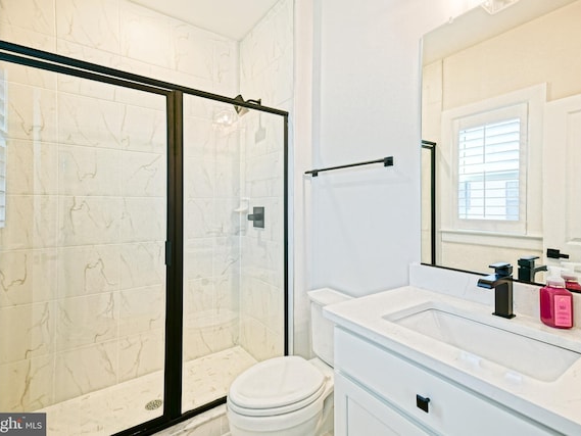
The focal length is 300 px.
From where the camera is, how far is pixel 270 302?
206 centimetres

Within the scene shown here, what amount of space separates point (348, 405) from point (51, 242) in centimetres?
176

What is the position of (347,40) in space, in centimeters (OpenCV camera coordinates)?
(31, -96, 161)

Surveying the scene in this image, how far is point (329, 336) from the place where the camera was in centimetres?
146

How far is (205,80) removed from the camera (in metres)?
2.30

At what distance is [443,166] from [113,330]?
81.4 inches

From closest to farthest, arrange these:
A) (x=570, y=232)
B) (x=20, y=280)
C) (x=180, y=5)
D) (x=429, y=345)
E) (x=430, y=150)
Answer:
(x=429, y=345)
(x=570, y=232)
(x=430, y=150)
(x=20, y=280)
(x=180, y=5)

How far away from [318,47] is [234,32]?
0.84m

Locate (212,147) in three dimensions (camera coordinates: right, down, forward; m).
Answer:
(-0.54, -0.49, 2.13)

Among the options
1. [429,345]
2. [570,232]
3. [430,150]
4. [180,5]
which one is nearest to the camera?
[429,345]

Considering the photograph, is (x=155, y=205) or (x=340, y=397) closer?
(x=340, y=397)

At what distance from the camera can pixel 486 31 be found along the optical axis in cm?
102

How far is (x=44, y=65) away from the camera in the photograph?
1.31 meters

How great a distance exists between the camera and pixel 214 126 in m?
2.09

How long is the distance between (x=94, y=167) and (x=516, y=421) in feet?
6.99

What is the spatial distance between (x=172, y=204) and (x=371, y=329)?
4.03 feet

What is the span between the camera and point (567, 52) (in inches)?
32.6

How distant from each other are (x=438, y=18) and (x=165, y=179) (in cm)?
151

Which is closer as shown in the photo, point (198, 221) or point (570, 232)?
point (570, 232)

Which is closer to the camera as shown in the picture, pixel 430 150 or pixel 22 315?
pixel 430 150

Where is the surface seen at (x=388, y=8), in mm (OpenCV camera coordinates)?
(452, -960, 1360)

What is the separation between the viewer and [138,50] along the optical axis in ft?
6.66

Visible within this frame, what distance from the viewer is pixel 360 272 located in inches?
60.2
